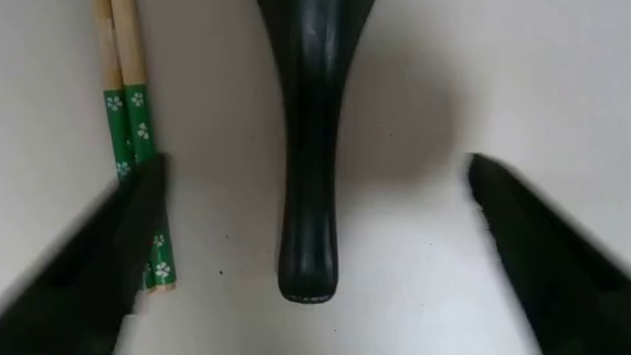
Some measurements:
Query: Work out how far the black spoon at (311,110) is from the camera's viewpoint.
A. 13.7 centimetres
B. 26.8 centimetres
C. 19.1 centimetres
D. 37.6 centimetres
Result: A
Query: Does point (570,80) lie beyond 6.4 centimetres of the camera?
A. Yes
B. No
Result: A
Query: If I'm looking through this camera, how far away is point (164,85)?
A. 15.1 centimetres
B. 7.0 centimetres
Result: A
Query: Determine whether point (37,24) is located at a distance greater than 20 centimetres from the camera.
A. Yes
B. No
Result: B
